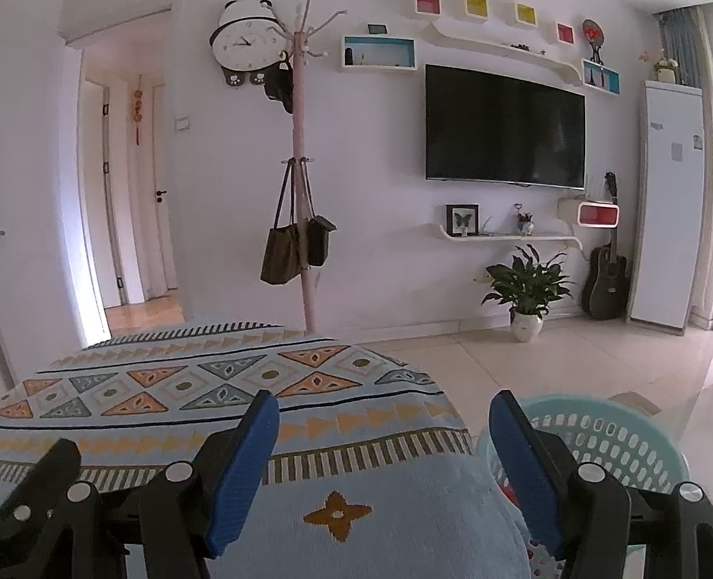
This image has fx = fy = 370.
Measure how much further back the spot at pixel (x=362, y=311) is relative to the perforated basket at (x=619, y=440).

Something like 162 cm.

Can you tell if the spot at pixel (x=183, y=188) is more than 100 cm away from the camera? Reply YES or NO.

YES

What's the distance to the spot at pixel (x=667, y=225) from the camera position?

Approximately 176 cm.

